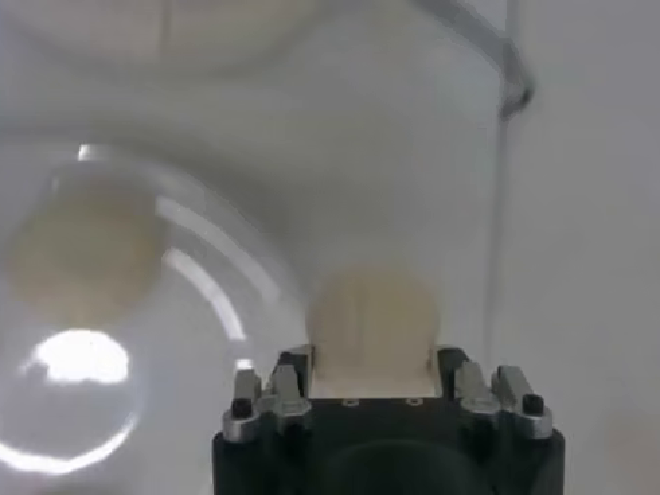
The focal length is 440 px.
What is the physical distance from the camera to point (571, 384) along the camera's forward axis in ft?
1.263

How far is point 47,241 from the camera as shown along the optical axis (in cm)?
26.5

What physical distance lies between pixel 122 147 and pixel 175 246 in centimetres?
6.9

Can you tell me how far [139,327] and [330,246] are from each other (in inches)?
5.31

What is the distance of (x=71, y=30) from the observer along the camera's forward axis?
10.74 inches

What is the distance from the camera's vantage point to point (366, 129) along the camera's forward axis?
329 millimetres

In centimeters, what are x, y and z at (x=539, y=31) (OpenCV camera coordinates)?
(18.8, -19.3, 38.2)

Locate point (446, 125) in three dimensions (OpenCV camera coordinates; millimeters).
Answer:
(95, -98, 351)

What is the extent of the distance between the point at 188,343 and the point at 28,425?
0.097m

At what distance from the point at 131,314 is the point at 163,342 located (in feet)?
0.086

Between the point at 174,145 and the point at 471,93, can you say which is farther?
the point at 471,93

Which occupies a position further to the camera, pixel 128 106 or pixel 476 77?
pixel 476 77

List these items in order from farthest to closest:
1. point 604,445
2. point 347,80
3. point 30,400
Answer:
point 604,445, point 347,80, point 30,400

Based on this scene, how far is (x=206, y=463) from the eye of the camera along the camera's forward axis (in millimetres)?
288

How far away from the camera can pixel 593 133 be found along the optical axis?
1.306 feet

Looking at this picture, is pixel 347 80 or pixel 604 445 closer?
pixel 347 80

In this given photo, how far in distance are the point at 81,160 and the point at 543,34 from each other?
0.385 metres

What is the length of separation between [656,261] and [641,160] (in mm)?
102

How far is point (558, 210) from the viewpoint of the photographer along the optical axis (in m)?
0.382

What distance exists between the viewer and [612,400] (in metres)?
0.400

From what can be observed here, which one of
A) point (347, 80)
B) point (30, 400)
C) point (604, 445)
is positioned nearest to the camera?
point (30, 400)

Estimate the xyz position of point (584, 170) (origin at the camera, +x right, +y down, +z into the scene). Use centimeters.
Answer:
(23.5, -7.2, 39.4)

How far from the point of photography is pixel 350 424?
149 millimetres
